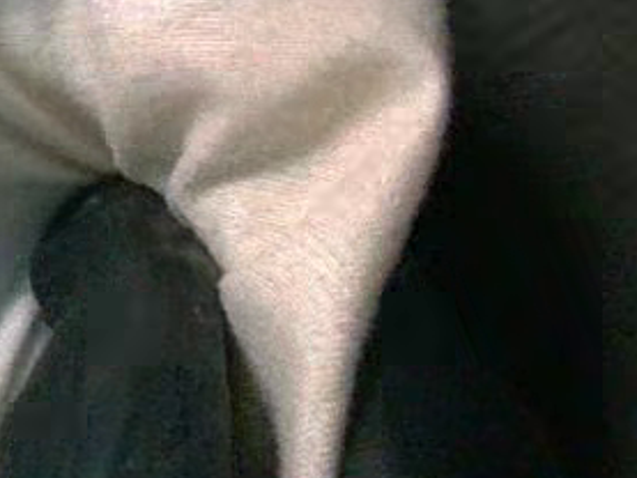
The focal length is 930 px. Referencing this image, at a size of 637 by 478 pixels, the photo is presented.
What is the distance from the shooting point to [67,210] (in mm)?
86

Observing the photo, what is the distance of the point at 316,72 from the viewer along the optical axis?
0.073m

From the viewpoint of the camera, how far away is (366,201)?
71mm

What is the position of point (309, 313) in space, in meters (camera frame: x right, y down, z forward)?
(-0.001, 0.005, 0.067)

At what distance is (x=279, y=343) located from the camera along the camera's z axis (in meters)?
0.068

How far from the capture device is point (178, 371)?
66 millimetres

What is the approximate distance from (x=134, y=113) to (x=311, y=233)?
1.9 centimetres

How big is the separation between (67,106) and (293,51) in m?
0.022

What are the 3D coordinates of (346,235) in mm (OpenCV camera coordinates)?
(2, 0, 70)

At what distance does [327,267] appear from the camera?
6.8 centimetres

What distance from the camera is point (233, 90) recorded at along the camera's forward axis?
0.243 ft

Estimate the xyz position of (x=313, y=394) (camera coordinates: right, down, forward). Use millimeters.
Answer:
(0, 11, 67)

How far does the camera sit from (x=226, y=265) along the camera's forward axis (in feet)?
0.235

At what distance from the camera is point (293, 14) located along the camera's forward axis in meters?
0.074
